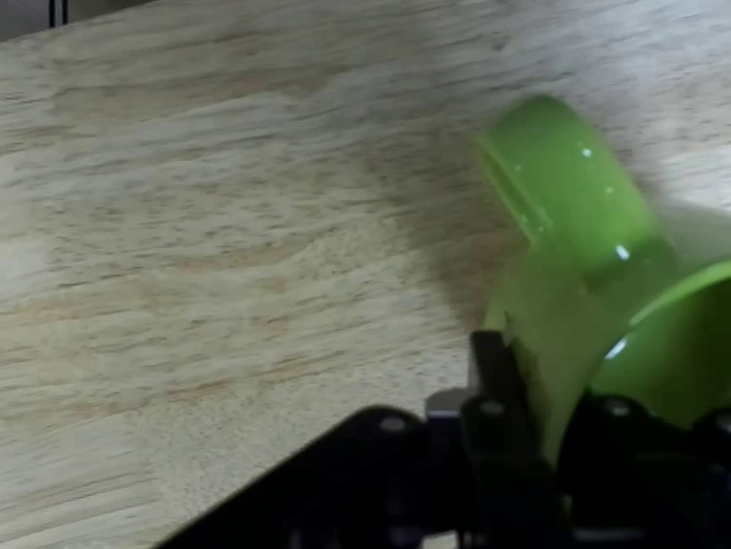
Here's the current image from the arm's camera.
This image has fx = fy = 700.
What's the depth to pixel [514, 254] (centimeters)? 24 centimeters
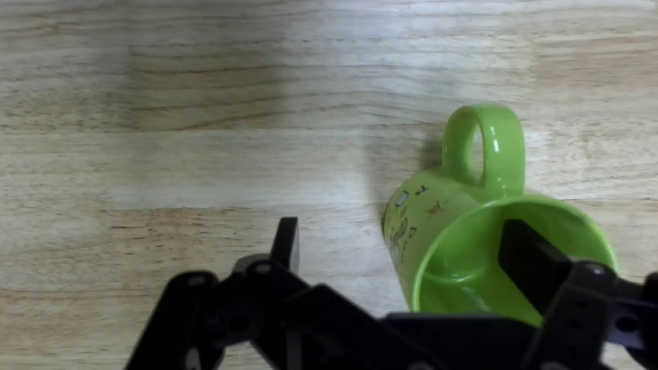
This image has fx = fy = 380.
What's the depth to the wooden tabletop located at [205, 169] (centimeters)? 24 centimeters
